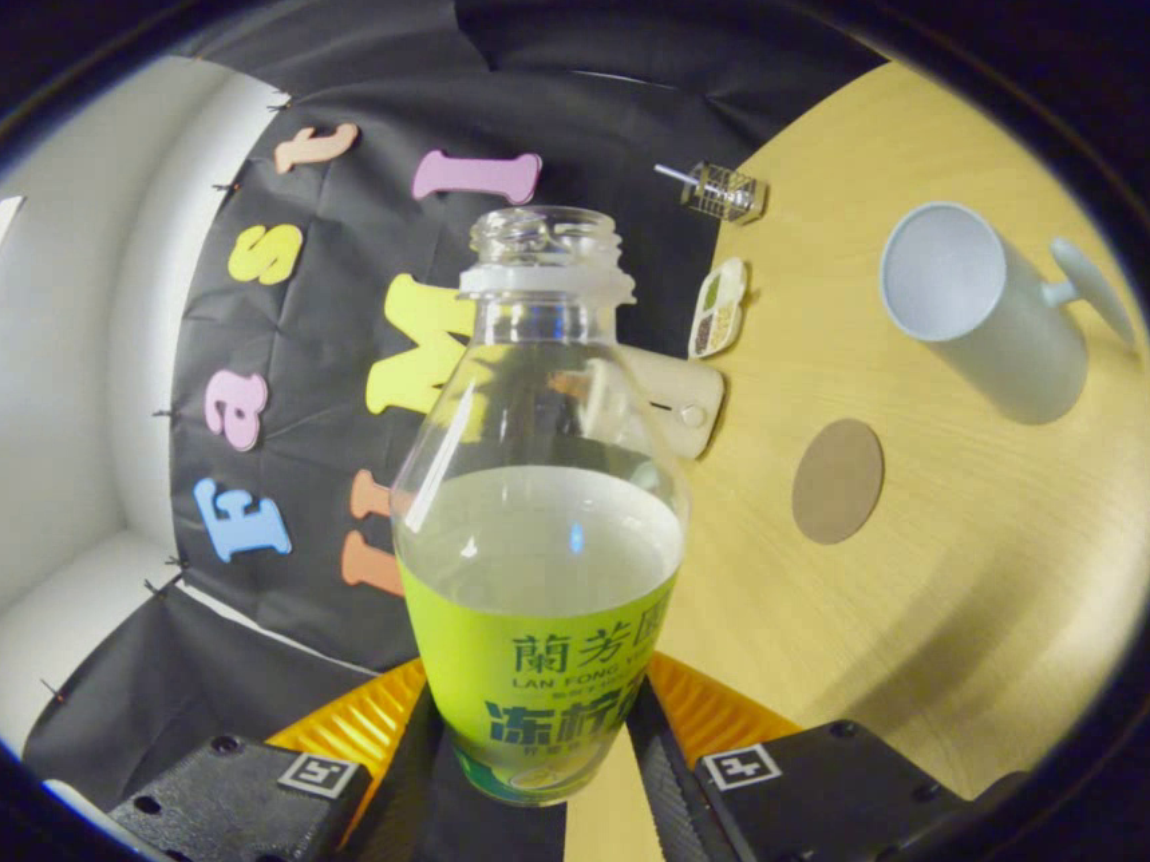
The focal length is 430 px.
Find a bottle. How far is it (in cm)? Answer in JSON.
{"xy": [538, 490], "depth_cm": 7.2}
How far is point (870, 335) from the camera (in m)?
0.26
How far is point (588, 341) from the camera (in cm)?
7.9
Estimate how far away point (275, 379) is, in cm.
85.4
